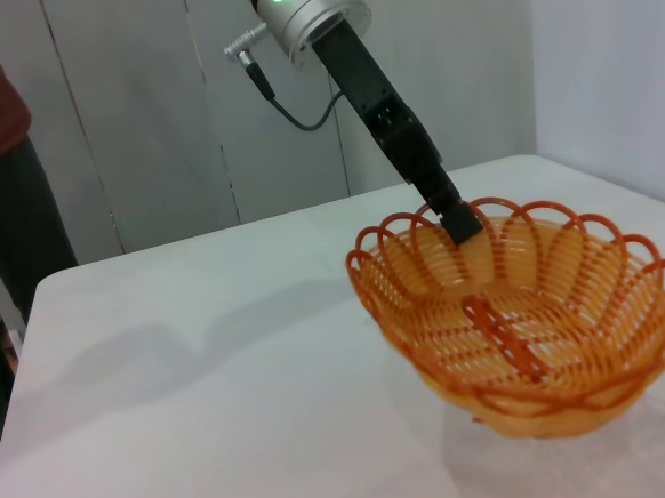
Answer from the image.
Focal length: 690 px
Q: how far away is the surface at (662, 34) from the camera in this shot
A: Around 25.5in.
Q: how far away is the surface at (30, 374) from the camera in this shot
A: Around 22.1in.
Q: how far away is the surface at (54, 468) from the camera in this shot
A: Around 17.5in.
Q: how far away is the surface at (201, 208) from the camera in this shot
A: Around 87.7in.
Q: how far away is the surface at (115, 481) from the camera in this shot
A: Around 16.8in.
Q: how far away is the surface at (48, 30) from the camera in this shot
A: Around 78.3in.
